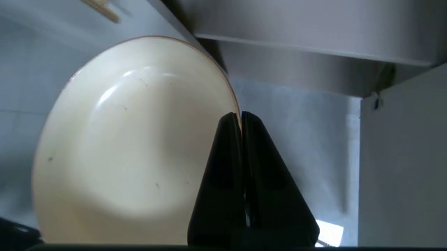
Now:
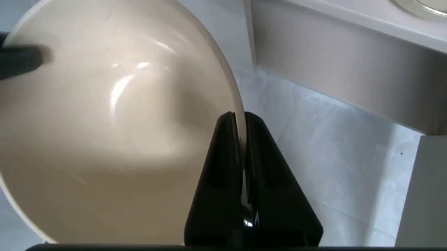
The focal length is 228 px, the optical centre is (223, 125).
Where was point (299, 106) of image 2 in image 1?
[273, 98]
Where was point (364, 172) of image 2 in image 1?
[332, 139]
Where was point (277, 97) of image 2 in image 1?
[255, 95]
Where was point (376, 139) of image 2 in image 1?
[337, 111]
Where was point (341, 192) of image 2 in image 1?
[319, 159]
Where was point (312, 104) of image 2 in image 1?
[282, 94]
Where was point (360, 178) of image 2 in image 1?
[330, 144]
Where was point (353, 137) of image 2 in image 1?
[319, 113]
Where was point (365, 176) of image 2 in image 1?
[334, 142]
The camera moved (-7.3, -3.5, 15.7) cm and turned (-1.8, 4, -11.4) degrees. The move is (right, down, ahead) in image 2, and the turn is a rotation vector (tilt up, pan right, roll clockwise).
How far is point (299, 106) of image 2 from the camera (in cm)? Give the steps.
In image 1: (273, 98)
Lens distortion: small
Corrected for the turn = (273, 98) rotated by (1.8, -4, 11.4) degrees = (262, 100)
Parallax in x = 262 - 299 = -37 px
Pixels from centre = 262 - 223 = 39 px
Depth = (focal length * move right - pixels from centre * move ahead) / parallax = (228 * (-7.3) - 39 * 15.7) / (-37) = (-1664.4 - 612.3) / (-37) = -2276.7 / (-37) = 61.5 cm
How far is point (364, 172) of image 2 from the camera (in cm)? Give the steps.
In image 1: (332, 139)
Lens distortion: small
Corrected for the turn = (332, 139) rotated by (1.8, -4, 11.4) degrees = (309, 151)
Parallax in x = 309 - 364 = -55 px
Pixels from centre = 309 - 223 = 86 px
Depth = (focal length * move right - pixels from centre * move ahead) / parallax = (228 * (-7.3) - 86 * 15.7) / (-55) = (-1664.4 - 1350.2) / (-55) = -3014.6 / (-55) = 54.8 cm
